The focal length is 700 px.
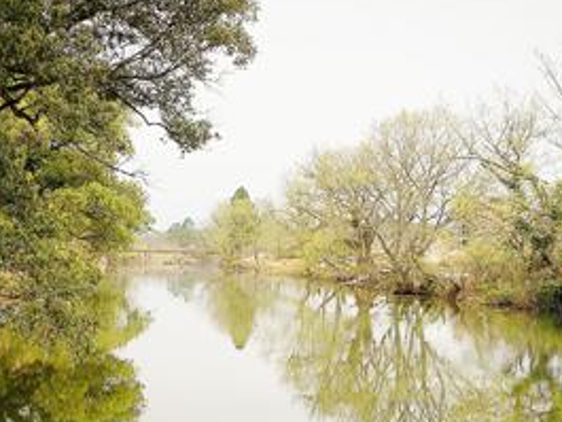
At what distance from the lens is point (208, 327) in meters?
35.7

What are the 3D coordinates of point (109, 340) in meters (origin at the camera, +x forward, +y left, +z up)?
(28.12, 6.98, -5.28)

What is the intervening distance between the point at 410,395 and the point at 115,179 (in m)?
25.2

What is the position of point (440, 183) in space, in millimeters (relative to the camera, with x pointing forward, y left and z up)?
(53544, -12075, 2009)

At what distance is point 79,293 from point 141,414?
3462 mm

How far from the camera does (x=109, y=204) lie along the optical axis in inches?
1377

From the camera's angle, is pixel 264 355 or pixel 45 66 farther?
pixel 264 355

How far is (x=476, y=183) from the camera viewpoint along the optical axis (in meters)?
49.8

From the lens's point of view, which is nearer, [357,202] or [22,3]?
[22,3]

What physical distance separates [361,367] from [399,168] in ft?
107

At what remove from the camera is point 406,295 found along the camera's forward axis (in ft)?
176

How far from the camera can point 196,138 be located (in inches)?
712

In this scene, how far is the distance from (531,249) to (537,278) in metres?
1.85

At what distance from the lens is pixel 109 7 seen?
1610 centimetres

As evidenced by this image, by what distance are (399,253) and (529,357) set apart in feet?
97.6

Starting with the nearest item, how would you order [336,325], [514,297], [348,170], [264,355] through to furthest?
[264,355] → [336,325] → [514,297] → [348,170]

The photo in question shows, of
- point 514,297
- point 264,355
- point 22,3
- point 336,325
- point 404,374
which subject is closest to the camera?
point 22,3

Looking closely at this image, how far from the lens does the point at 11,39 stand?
574 inches

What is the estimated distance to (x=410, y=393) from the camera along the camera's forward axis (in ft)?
64.1

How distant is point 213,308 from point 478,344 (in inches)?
862

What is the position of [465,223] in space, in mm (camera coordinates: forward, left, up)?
(46794, -12289, -916)

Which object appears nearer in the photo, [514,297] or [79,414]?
[79,414]

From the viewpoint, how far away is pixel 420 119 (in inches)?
2130
